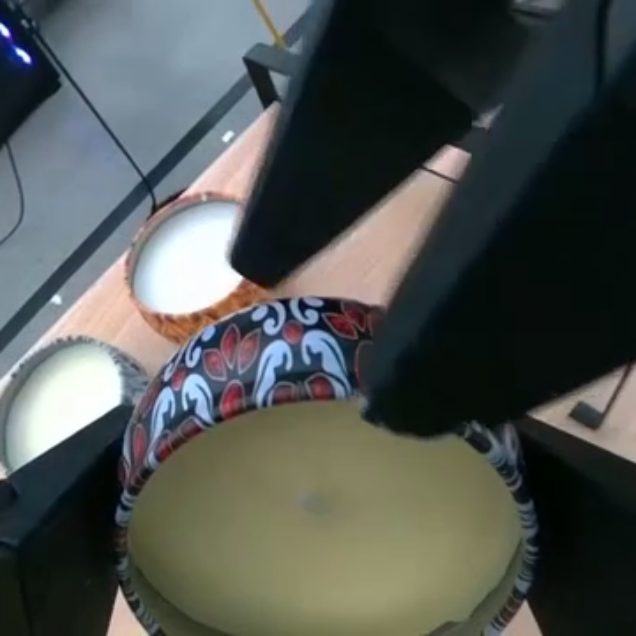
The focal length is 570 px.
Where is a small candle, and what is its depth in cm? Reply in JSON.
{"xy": [322, 527], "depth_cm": 9.5}
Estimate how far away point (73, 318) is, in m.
0.28
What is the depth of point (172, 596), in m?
0.10
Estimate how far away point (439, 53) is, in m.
0.11
